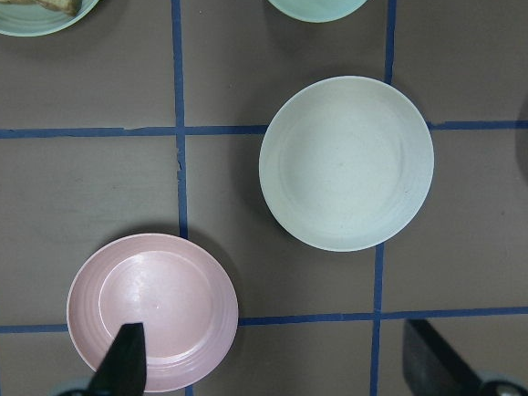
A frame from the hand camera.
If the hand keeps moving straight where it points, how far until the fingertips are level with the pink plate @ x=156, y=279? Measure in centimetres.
35.7

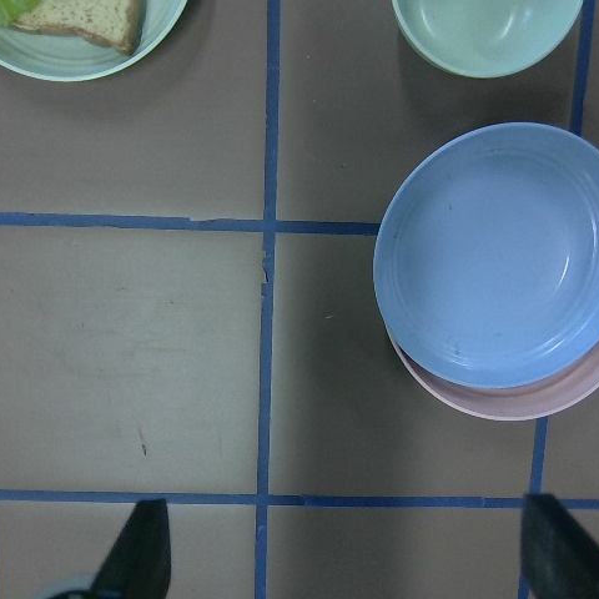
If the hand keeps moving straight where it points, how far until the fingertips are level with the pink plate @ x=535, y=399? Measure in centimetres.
31.4

